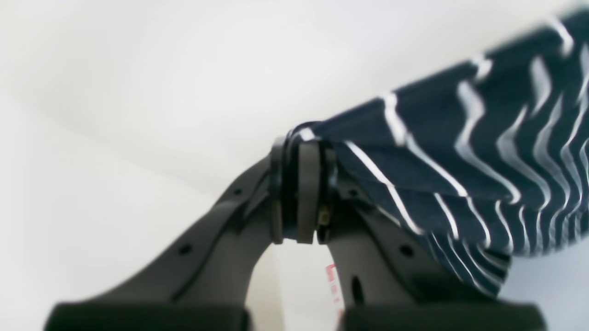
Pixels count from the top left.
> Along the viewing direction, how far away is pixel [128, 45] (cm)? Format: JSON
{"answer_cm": 42.0}
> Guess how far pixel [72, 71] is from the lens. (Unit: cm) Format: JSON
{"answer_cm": 44.3}
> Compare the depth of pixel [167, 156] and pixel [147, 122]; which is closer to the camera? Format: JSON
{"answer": "pixel [147, 122]"}
